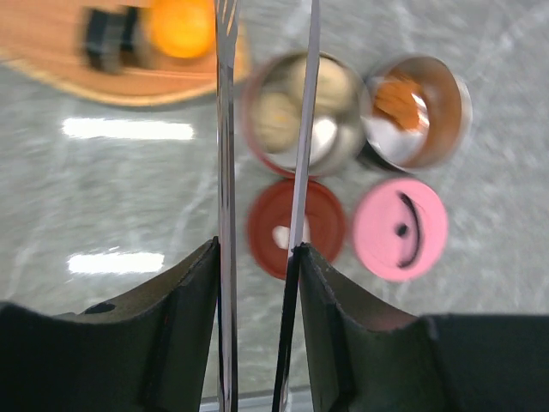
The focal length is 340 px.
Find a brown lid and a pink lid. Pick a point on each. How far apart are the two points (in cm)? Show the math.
Brown lid: at (271, 208), depth ≈ 36.0 cm
Pink lid: at (401, 219), depth ≈ 39.5 cm
Gap in the image plane ≈ 15.3 cm
Depth gap = 39.5 − 36.0 = 3.5 cm
Total distance = √(gap in the image plane² + depth gap²) = √(15.3² + 3.5²) = 15.7 cm
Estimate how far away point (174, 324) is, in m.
0.081
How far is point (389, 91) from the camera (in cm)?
35.7
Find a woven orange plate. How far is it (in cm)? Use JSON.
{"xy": [40, 32], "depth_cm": 29.2}
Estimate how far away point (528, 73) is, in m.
0.432
